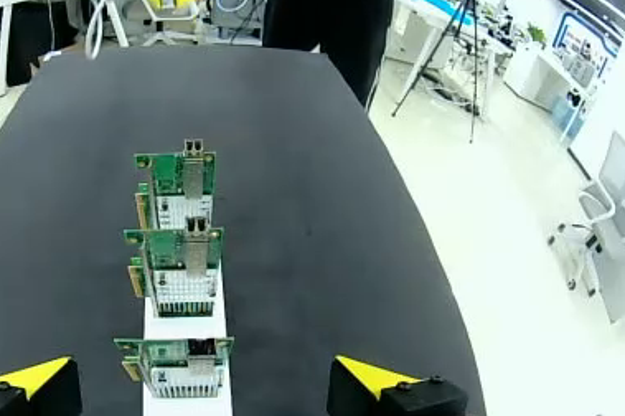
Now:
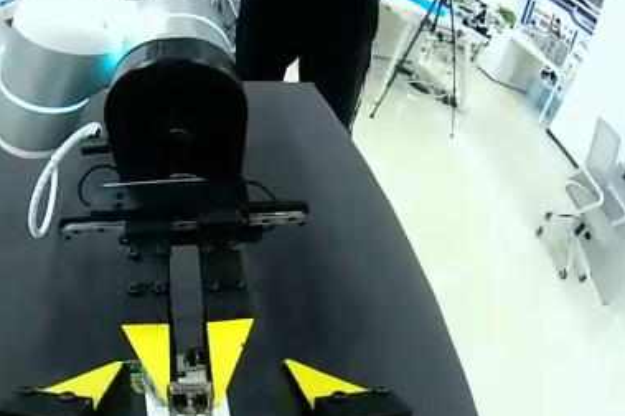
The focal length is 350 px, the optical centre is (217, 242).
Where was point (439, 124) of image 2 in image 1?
[460, 130]
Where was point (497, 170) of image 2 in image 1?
[513, 179]
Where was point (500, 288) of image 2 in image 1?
[507, 287]
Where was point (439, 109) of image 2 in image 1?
[461, 116]
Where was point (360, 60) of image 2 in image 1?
[375, 45]
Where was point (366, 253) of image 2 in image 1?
[359, 172]
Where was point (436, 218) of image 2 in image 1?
[448, 214]
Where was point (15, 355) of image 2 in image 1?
[37, 222]
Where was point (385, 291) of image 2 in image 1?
[373, 202]
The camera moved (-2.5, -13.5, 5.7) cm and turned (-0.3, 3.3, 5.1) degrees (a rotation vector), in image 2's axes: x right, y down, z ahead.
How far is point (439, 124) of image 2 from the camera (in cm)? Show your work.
Match in image 1: (460, 130)
Lens distortion: too large to triangulate
Depth by eye ~ 207.0 cm
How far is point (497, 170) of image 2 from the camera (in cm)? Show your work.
Match in image 1: (513, 179)
Lens distortion: too large to triangulate
Depth by eye ~ 181.7 cm
